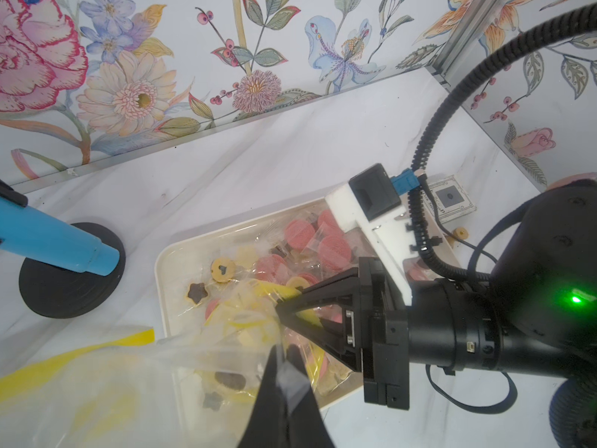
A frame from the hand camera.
the spot at pixel <444, 282> / the blue tube at <29, 237> distance: 30.0 cm
measured depth of the blue tube at <29, 237>: 16.9 cm
depth at the spot at pixel <271, 250>: 34.4 cm
farther item, the spot at pixel <259, 117> vs the spot at pixel <256, 60>: the spot at pixel <259, 117>
range the spot at pixel <77, 255> to the spot at pixel <428, 351>: 27.4 cm
the spot at pixel <387, 90> camera range: 52.2 cm
distance from camera to the spot at pixel <444, 282>: 18.8 cm
distance between the spot at pixel <387, 90> and the spot at pixel <259, 117>: 27.5 cm
